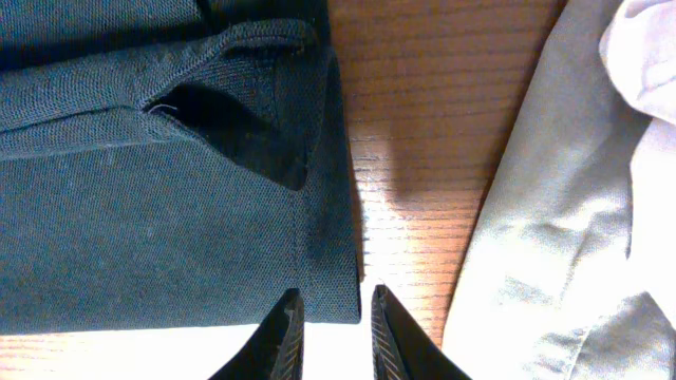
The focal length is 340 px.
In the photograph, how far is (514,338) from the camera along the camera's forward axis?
4.73 inches

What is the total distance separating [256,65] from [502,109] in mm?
73

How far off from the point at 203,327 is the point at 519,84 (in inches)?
5.90

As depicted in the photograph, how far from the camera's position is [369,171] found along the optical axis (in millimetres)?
113

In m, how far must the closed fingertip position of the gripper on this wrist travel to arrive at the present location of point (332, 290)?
0.025

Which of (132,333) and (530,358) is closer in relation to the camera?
(530,358)

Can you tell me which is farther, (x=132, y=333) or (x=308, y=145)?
(x=132, y=333)

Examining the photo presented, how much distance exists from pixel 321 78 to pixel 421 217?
0.058 metres

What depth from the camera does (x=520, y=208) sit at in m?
0.108

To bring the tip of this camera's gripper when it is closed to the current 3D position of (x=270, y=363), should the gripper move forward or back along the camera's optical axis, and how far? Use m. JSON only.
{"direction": "back", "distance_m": 0.037}

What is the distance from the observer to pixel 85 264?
0.128 m

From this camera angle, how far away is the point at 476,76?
9.9cm

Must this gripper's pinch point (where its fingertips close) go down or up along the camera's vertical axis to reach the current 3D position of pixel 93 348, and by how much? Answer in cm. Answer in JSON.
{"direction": "down", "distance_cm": 4.0}

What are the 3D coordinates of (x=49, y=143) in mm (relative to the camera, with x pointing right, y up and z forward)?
(-83, 13, 99)

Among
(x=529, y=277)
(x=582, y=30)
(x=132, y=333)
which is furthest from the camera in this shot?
(x=132, y=333)

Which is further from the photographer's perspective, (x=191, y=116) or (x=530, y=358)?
(x=530, y=358)

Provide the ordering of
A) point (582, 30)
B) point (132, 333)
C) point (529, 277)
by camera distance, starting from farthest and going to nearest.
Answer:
point (132, 333)
point (529, 277)
point (582, 30)

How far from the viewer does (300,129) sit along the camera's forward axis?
9.9 centimetres

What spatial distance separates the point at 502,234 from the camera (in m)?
0.111

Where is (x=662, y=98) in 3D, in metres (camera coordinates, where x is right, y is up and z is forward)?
(0.081, 0.022, 0.084)

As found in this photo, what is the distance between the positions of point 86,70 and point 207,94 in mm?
31

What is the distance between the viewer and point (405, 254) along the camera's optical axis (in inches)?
4.91

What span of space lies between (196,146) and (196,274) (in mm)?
49

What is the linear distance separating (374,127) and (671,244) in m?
0.084

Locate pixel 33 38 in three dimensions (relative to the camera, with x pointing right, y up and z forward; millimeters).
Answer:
(-90, 45, 102)

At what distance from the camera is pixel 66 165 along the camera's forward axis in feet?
0.374

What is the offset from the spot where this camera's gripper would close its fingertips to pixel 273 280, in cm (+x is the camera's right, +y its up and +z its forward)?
(-2.2, 0.2, 2.7)
